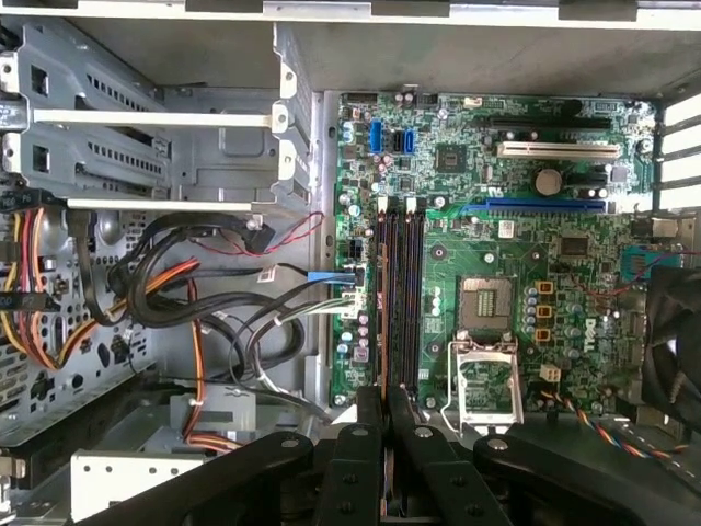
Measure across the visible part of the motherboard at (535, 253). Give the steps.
Actual size ≈ 24.6 cm
Edges: (336, 249), (679, 257)
Size in the image = √((679 - 336)² + (257 - 249)²) = 343 px
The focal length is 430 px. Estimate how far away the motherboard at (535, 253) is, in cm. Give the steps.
Distance = focal length × actual size / size in the image = 430 × 24.6 / 343 = 30.8 cm
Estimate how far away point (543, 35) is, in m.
0.24
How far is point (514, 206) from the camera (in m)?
0.32
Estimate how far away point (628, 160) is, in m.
0.33
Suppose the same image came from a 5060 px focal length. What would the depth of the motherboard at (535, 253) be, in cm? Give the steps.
Distance = focal length × actual size / size in the image = 5060 × 24.6 / 343 = 362.9 cm
